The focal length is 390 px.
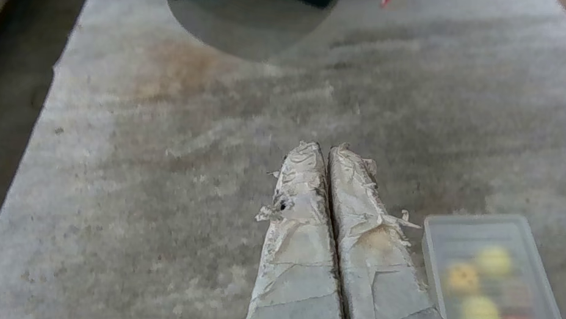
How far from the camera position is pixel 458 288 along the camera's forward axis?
65.5cm

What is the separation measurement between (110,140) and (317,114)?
1.693ft

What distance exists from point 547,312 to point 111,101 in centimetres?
107.8

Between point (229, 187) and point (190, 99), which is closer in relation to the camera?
point (229, 187)

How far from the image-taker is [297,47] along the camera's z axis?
1154 mm

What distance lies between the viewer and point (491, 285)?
65.2cm

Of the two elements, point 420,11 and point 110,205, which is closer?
point 110,205

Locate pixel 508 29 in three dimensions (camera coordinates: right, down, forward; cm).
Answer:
(64.9, -37.3, 114.1)

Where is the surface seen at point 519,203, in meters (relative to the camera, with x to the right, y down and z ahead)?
(0.492, 0.091, 0.803)

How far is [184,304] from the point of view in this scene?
2.387 ft

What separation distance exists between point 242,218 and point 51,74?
2.521ft

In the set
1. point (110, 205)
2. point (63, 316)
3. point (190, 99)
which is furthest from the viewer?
point (190, 99)

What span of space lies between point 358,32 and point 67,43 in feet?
2.929

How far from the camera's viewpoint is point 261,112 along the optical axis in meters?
1.007

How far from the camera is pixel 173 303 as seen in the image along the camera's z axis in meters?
0.730

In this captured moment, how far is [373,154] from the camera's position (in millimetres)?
864

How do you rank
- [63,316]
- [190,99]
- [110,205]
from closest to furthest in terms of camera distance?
[63,316] < [110,205] < [190,99]

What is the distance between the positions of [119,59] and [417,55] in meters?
0.855

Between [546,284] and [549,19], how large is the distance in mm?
885

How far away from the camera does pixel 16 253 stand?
81.9cm

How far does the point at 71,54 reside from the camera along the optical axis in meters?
1.216

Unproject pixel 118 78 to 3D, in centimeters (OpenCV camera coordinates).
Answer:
(-46.0, -22.5, 112.8)

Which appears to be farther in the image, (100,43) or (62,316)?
(100,43)
